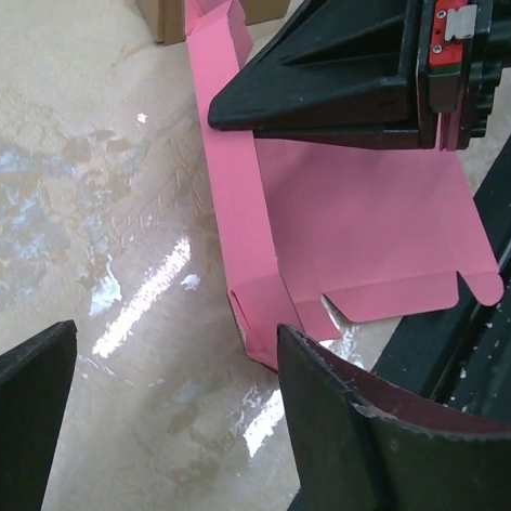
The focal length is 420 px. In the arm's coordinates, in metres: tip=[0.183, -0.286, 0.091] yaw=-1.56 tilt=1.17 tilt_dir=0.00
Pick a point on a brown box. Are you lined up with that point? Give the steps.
Brown box: pixel (164, 22)
Spot straight below the gripper: (178, 358)
Error right in the image ≈ -0.011 m
Error up in the image ≈ 0.203 m
Image right, in the arm's axes = (cos(yaw), sin(yaw)) = (cos(-1.56), sin(-1.56)) = (0.011, -1.000)
Image up, in the arm's axes = (-sin(yaw), cos(yaw)) = (1.000, 0.011)
Move = error right × image right + error up × image up = -0.011 × (0.011, -1.000) + 0.203 × (1.000, 0.011) = (0.203, 0.013) m
Goal = tip + move = (0.183, -0.286) + (0.203, 0.013) = (0.386, -0.273) m
Length of the move = √(0.203² + 0.013²) = 0.203 m
Lined up (within 0.02 m)? 0.203 ≥ 0.02, so no
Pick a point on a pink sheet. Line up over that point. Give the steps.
Pink sheet: pixel (372, 232)
Spot straight below the gripper: (178, 358)
Error right in the image ≈ 0.116 m
Error up in the image ≈ 0.074 m
Image right, in the arm's axes = (cos(yaw), sin(yaw)) = (cos(-1.56), sin(-1.56)) = (0.011, -1.000)
Image up, in the arm's axes = (-sin(yaw), cos(yaw)) = (1.000, 0.011)
Move = error right × image right + error up × image up = 0.116 × (0.011, -1.000) + 0.074 × (1.000, 0.011) = (0.075, -0.115) m
Goal = tip + move = (0.183, -0.286) + (0.075, -0.115) = (0.258, -0.401) m
Length of the move = √(0.075² + (-0.115)²) = 0.137 m
Lined up before moving (within 0.02 m)? 0.137 ≥ 0.02, so no
